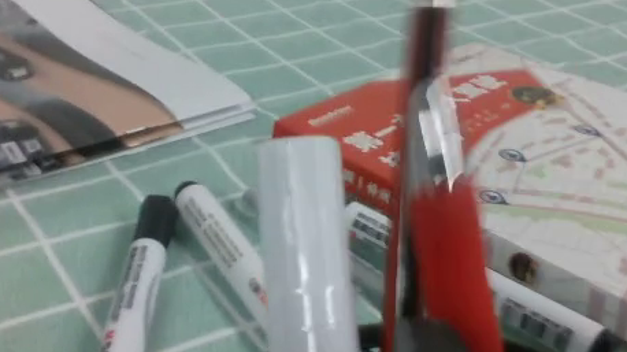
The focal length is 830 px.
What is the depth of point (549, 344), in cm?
29.7
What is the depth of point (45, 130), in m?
0.40
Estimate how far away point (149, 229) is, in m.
0.33
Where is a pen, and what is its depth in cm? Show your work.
Position in the image: (208, 221)
Edges: (214, 261), (246, 237)
Apparent size = sqrt((246 - 214)^2 + (261 - 237)^2) = 40 px
Real size ≈ 1.6 cm
Distance from the camera = focal length * real size / apparent size = 830 * 1.6 / 40 = 33.2 cm
